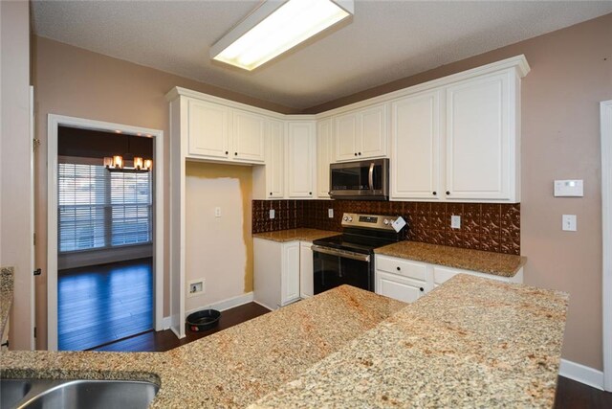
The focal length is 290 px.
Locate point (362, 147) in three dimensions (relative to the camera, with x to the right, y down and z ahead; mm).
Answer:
(612, -617, 3082)

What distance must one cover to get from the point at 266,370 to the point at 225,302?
2932 mm

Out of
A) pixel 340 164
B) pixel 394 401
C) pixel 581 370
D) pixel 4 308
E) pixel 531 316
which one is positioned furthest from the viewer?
pixel 340 164

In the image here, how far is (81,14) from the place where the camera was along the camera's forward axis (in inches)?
80.1

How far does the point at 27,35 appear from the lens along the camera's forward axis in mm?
1686

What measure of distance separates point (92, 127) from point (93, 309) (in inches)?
90.7

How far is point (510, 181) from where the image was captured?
7.06 ft

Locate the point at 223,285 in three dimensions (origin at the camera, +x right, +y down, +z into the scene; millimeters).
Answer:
(-996, 979, 3449)

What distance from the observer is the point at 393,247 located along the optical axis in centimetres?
270

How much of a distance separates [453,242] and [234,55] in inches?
97.8

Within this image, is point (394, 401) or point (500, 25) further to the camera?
point (500, 25)

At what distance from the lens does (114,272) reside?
5.39 meters

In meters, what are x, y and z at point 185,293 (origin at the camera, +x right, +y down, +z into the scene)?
(-1.29, 0.95, 3.05)

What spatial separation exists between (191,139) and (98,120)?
0.78 m

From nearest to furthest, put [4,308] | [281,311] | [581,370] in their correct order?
1. [281,311]
2. [4,308]
3. [581,370]

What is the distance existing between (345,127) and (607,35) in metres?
2.10

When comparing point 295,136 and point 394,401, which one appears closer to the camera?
point 394,401

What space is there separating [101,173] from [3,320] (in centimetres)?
584

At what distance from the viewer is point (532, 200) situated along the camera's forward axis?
2305 mm

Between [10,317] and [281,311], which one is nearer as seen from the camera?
[281,311]

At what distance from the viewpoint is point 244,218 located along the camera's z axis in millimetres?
3633

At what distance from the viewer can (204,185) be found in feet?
10.8

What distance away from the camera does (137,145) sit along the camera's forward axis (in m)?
5.37
